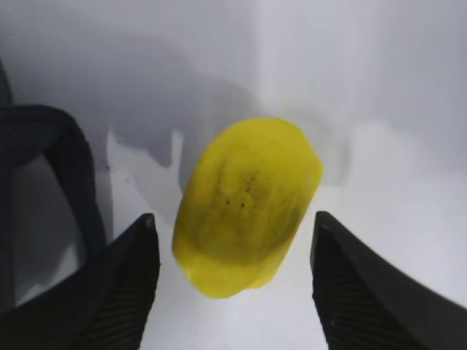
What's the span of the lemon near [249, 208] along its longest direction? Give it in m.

approximately 0.067 m

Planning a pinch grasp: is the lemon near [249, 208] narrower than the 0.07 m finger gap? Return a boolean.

true

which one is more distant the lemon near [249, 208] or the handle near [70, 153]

the handle

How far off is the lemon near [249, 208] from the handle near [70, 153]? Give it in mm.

approximately 92 mm

